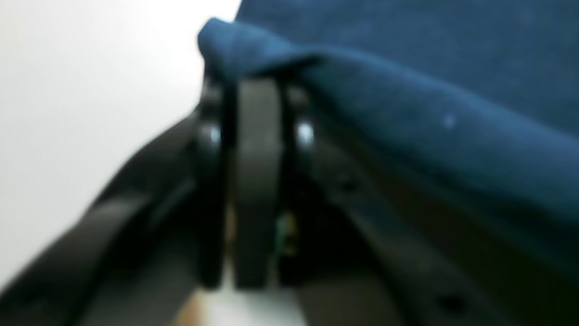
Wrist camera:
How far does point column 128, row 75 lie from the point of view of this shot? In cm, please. approx. 17.5 centimetres
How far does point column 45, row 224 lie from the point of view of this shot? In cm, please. approx. 16.5 centimetres
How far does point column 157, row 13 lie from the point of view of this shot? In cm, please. approx. 17.8 centimetres
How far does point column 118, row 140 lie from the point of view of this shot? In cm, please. approx. 17.2 centimetres
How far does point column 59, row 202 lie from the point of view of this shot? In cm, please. approx. 16.6 centimetres
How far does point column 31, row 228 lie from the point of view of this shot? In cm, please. approx. 16.3 centimetres
